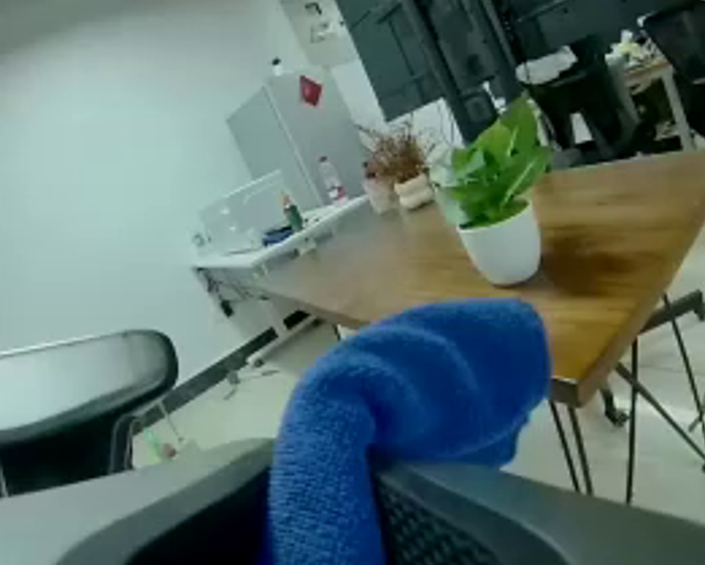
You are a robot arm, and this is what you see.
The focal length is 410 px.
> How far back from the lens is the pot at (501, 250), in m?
~0.464 meters
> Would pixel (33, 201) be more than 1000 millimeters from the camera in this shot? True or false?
True
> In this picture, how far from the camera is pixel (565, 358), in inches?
~13.1 inches
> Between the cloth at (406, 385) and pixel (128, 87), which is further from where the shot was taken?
Pixel (128, 87)
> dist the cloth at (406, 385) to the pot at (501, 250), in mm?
~400 millimeters
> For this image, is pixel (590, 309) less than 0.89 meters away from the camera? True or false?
True
